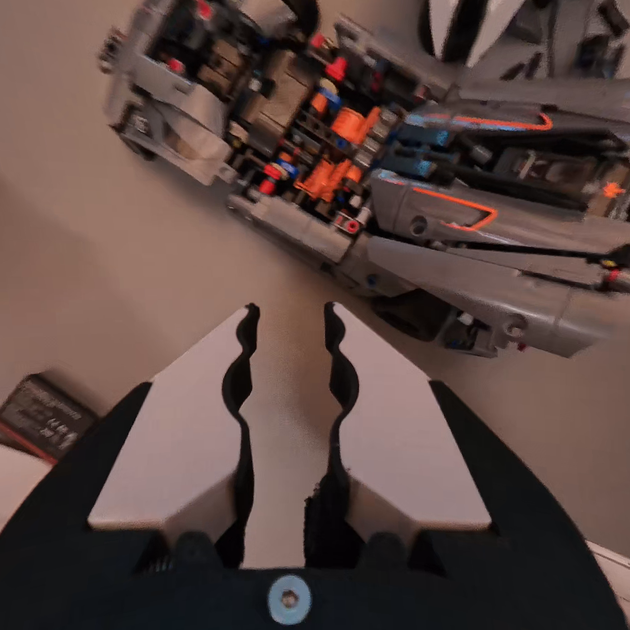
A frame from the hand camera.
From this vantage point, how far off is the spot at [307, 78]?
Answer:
0.21 m.
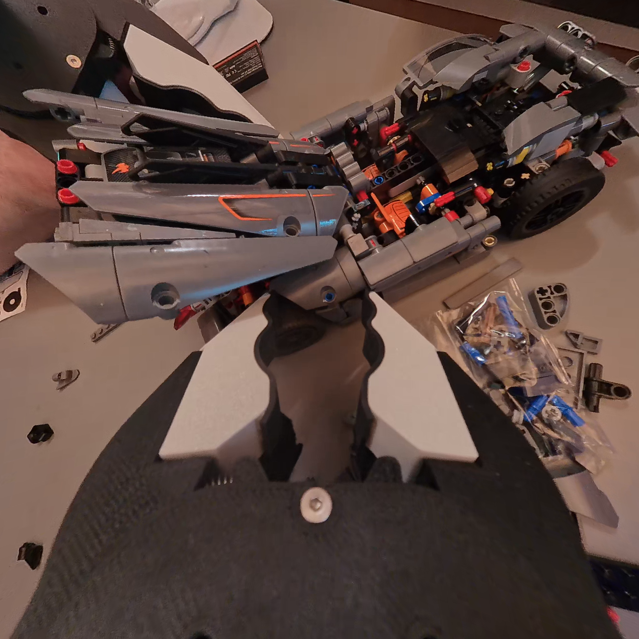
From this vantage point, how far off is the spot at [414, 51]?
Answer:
0.23 m.
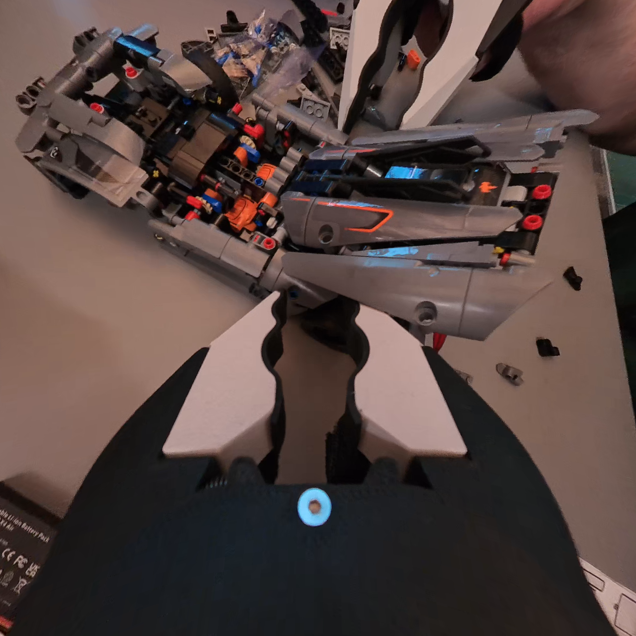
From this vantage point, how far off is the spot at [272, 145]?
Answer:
0.18 m.
